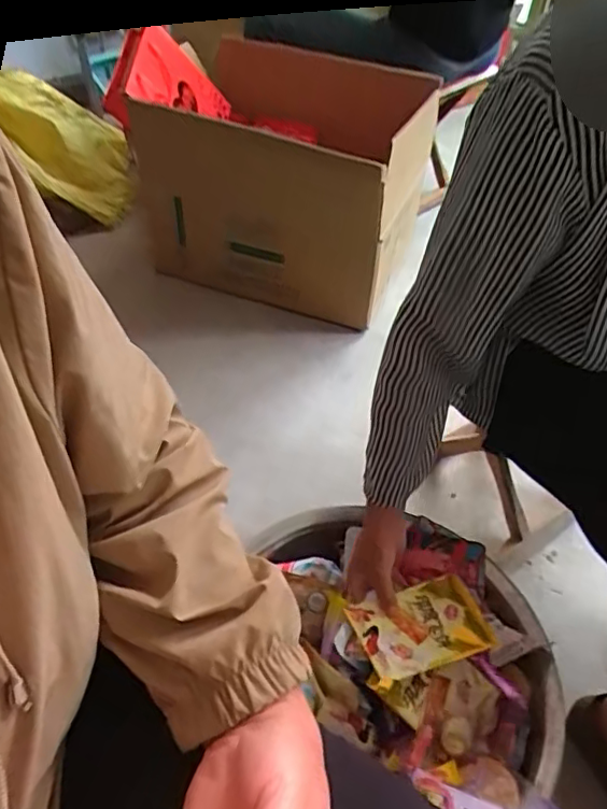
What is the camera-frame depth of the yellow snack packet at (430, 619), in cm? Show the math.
Edge pixels: (360, 646), (479, 605)
Physical size parallel to the image plane ~ 14.8 cm
Apparent size = sqrt((479 - 360)**2 + (646 - 605)**2) = 126 px
Focal length ~ 620 px
Depth = focal length * physical size / apparent size = 620 * 14.8 / 126 = 72.8 cm
